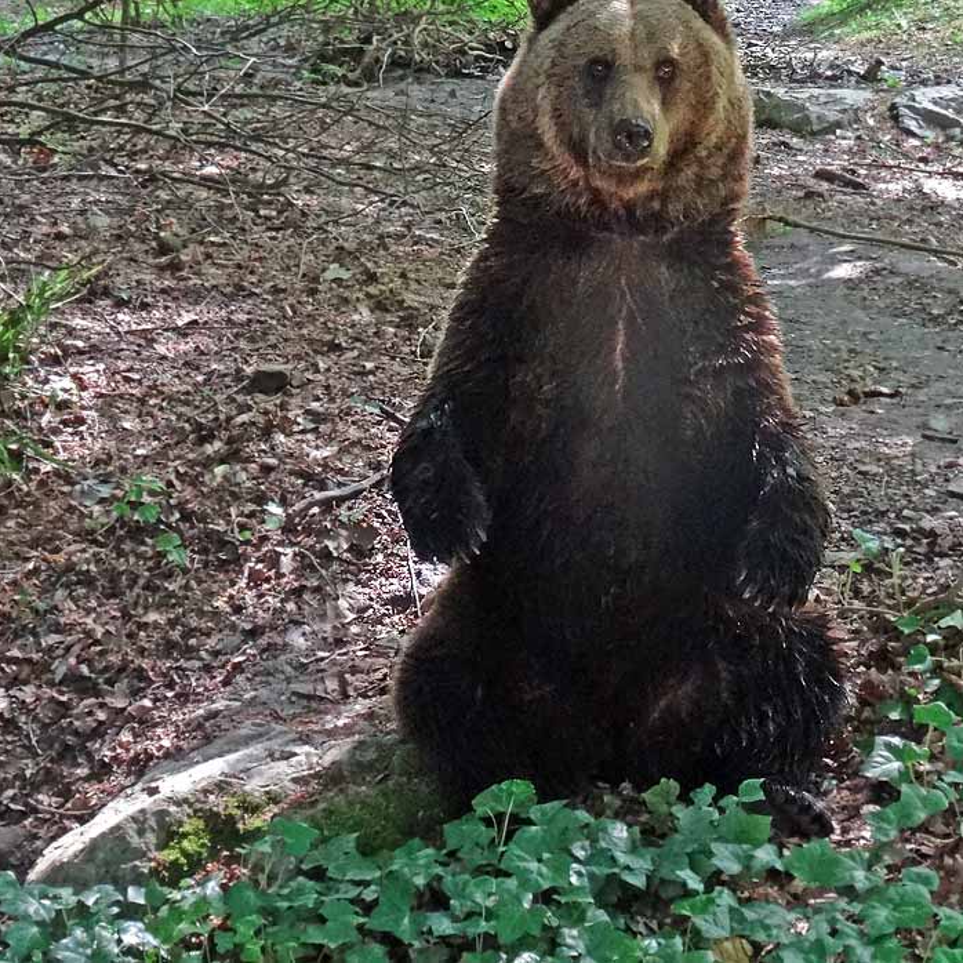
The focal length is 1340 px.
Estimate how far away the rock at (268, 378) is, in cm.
580.9
